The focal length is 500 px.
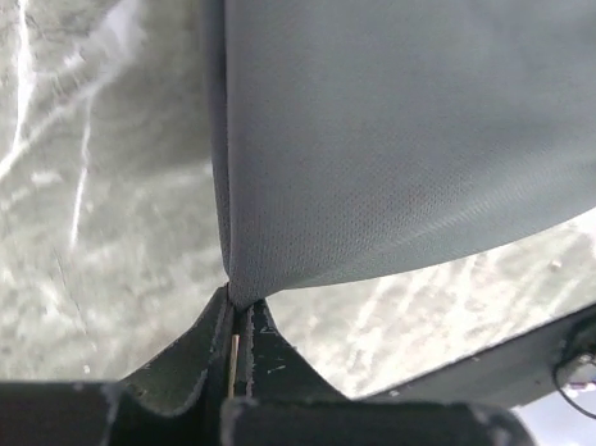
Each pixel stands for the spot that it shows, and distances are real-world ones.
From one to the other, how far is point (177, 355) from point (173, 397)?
0.072 feet

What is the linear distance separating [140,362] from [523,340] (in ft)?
1.087

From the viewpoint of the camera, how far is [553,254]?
366 mm

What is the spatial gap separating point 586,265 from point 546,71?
0.239 meters

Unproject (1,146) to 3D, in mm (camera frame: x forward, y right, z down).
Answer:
(150, -92, -24)

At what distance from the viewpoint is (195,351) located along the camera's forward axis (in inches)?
3.65

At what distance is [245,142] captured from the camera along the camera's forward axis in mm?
170

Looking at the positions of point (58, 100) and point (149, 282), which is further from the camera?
point (149, 282)

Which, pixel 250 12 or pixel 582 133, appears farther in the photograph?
pixel 582 133

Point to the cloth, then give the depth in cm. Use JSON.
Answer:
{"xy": [418, 121], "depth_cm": 20.0}

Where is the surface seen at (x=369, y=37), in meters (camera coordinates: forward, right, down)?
(0.181, 0.025, -0.065)

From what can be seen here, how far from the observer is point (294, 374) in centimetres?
8.3

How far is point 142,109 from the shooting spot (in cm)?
16.6

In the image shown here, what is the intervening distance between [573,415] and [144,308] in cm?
62.6

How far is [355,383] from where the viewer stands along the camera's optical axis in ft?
1.109

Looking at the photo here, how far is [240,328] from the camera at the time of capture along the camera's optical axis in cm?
10.9

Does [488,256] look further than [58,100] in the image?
Yes

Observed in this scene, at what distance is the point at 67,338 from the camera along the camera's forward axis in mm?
203
